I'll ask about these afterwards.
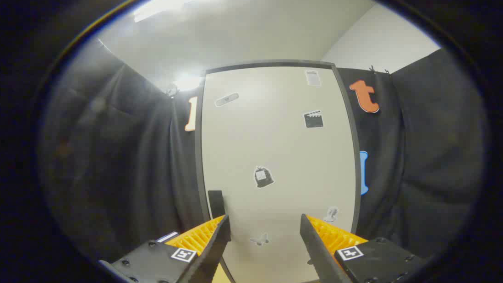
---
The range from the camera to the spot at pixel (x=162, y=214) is 813 mm.
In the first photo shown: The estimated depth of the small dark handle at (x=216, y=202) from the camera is 291 mm.
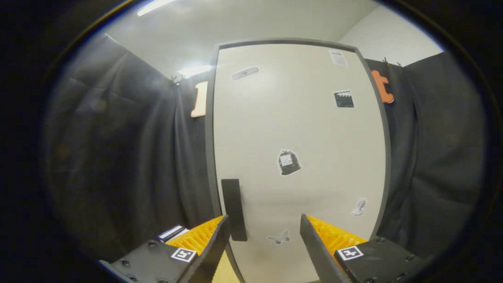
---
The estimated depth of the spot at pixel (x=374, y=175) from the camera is 225 mm.
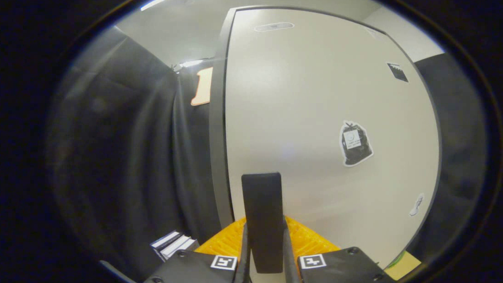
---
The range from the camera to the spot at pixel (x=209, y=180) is 811 mm.
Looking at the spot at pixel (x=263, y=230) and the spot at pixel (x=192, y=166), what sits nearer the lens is the spot at pixel (x=263, y=230).
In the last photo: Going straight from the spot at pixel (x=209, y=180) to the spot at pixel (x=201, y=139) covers 277 mm.
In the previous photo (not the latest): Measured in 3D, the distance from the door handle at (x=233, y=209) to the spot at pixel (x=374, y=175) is 294 mm.
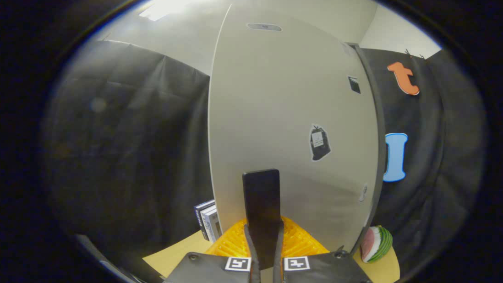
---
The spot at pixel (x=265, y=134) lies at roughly 159 mm from the camera.
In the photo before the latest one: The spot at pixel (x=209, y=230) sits 743 mm from the camera.
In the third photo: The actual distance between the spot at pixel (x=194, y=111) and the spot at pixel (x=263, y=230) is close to 951 mm.
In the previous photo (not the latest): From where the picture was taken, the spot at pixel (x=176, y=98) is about 969 mm away.
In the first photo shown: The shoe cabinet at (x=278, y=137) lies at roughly 328 mm from the camera.
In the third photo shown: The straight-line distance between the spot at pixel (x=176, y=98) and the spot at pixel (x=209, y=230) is 1046 mm.
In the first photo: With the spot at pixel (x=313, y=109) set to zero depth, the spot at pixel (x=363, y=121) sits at 428 mm.
